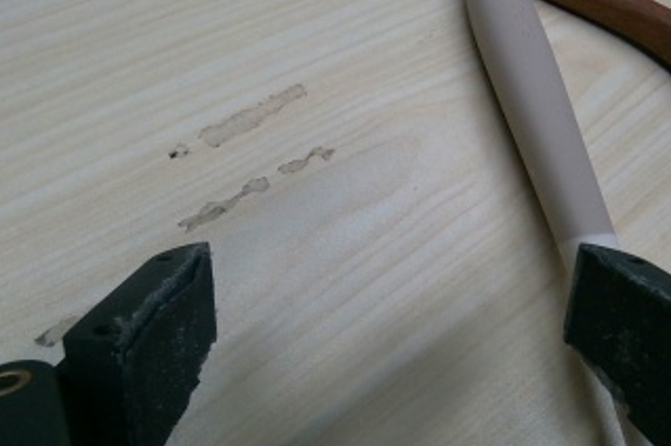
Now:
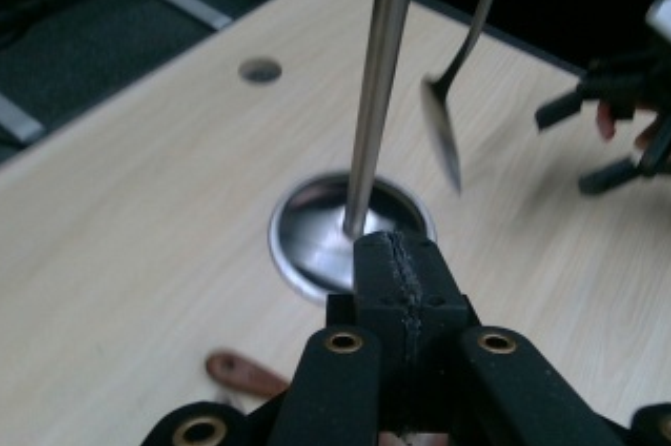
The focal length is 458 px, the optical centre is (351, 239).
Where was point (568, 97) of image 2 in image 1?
out of view
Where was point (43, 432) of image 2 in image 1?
out of view
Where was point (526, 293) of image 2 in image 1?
out of view
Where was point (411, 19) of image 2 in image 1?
out of view
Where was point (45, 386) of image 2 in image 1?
out of view
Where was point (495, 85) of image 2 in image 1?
out of view
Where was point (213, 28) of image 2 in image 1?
out of view
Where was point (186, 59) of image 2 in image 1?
out of view
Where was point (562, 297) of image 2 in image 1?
out of view
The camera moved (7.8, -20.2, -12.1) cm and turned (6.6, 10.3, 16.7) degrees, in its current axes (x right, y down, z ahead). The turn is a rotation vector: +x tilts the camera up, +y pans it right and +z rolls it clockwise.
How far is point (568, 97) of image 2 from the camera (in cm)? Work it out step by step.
Match in image 1: out of view, so can't triangulate
Depth ≈ 39.0 cm
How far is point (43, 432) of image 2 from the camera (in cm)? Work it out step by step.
Match in image 1: out of view, so can't triangulate
Depth ≈ 30.0 cm
